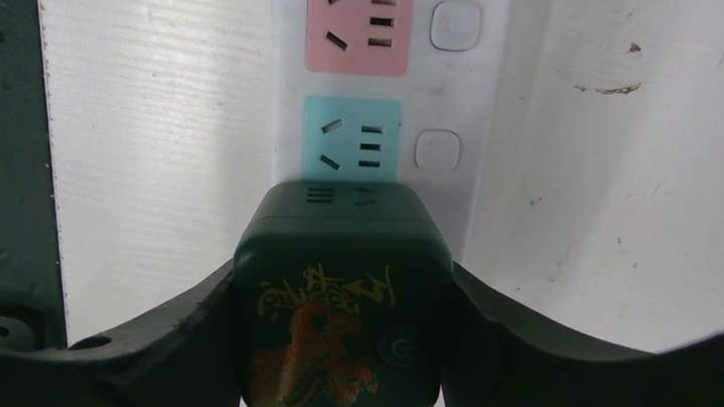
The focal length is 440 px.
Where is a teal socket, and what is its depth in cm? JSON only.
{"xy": [352, 142], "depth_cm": 15.2}
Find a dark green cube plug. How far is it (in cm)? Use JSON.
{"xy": [342, 314], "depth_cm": 11.0}
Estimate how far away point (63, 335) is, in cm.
22.6
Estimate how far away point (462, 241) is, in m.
0.172
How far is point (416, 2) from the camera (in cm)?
13.7
